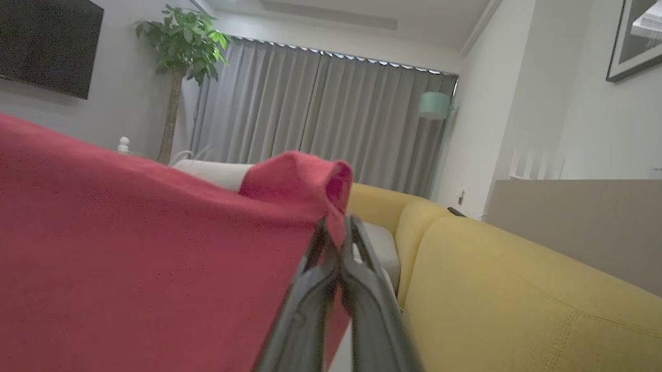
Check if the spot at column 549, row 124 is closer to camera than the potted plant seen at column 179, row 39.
Yes.
